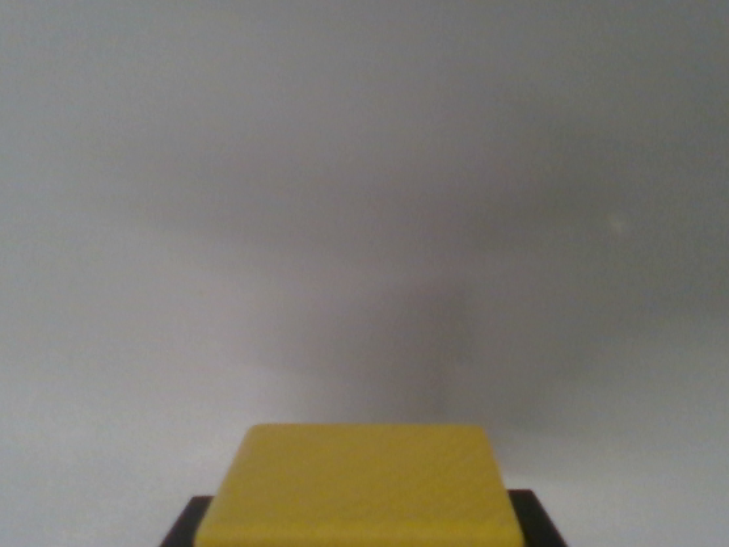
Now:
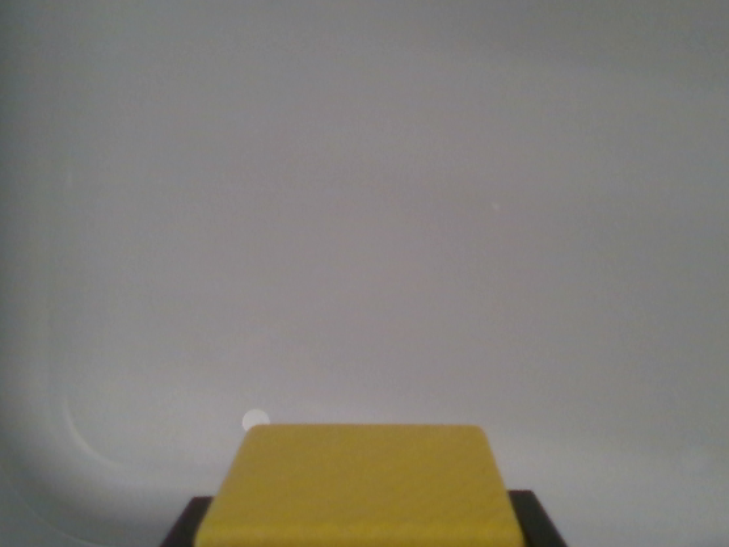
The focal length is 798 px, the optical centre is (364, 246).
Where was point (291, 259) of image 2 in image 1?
[133, 341]
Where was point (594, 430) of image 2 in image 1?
out of view
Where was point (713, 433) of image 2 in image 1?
out of view
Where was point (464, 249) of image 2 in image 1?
[538, 323]
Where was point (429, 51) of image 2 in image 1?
out of view
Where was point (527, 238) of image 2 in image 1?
[691, 296]
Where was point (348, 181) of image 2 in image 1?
[262, 161]
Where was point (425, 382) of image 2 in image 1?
out of view
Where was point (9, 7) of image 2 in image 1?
out of view
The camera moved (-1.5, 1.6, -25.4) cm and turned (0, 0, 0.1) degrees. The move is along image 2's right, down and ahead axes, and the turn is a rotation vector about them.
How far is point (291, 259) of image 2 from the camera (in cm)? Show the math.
Match in image 1: (133, 341)
Lens distortion: small
Without the rotation = (133, 341) rotated by (0, 0, -0.1) degrees = (133, 341)
Disparity in x = 133 - 291 = -158 px
Pixels from centre = 133 - 364 = -231 px
Depth = (focal length * move right - pixels from centre * move ahead) / disparity = (798 * (-1.5) - (-231) * (-25.4)) / (-158) = (-1197 - 5867.4) / (-158) = -7064.4 / (-158) = 44.7 cm
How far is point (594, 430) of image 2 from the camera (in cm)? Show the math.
Match in image 1: out of view, so can't triangulate
Estimated depth ≈ 44.5 cm
